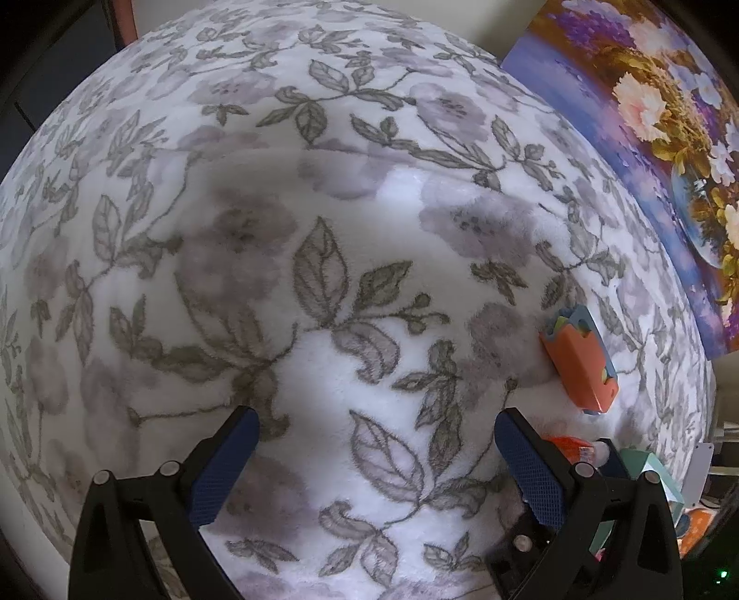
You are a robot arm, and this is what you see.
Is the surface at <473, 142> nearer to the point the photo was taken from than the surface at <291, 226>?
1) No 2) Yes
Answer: 1) No
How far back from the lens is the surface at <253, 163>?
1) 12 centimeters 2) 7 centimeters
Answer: 1) 12 centimeters
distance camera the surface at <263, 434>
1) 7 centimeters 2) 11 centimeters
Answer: 2) 11 centimeters
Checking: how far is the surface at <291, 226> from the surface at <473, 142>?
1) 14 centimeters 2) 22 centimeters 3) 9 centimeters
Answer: 1) 14 centimeters
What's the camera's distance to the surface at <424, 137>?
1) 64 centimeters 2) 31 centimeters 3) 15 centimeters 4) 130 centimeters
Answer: 3) 15 centimeters
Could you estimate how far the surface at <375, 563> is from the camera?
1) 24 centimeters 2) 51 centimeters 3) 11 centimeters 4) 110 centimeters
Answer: 3) 11 centimeters
